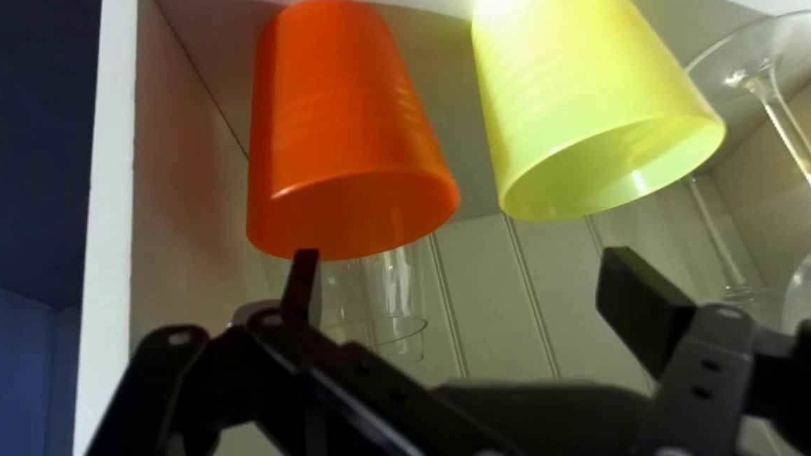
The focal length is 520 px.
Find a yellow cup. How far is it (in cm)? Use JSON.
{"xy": [585, 80], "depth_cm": 16.8}
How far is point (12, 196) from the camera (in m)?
2.27
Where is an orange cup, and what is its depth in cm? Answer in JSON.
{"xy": [344, 103], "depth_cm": 16.7}
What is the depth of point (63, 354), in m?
3.56
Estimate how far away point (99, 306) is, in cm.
12.7
